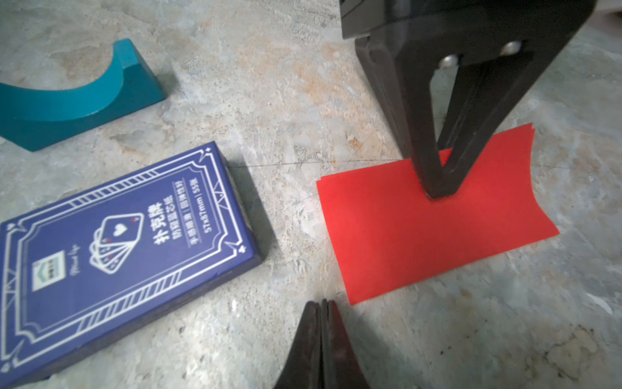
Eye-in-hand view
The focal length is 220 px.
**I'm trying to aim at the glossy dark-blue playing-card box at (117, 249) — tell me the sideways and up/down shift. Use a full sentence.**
Relative to where the gripper currently aims, the glossy dark-blue playing-card box lies 3.2 inches left and 1.2 inches up.

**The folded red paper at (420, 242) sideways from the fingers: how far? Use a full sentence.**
The left-right offset of the folded red paper with respect to the end effector is 2.1 inches right.

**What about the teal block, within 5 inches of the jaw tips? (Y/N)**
N

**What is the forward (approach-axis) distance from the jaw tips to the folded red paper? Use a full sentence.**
Only counting the approach direction, the folded red paper is forward of the fingertip plane by 1.0 inches.

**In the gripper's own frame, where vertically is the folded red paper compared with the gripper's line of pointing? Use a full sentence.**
In the tool frame, the folded red paper's up/down displacement from the approach line is 0.7 inches up.

